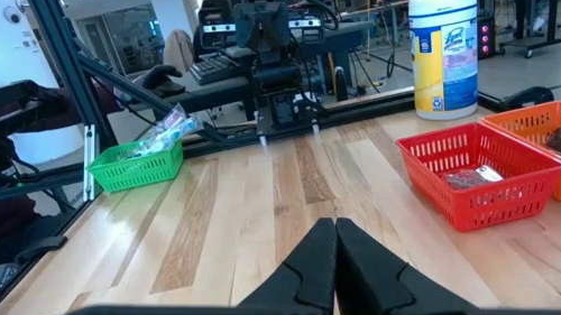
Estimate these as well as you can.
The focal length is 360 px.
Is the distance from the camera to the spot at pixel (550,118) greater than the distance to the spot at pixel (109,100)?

No

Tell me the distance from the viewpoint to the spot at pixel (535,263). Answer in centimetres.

Approx. 29.0 centimeters

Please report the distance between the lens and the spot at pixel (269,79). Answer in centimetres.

Approx. 69.0 centimeters

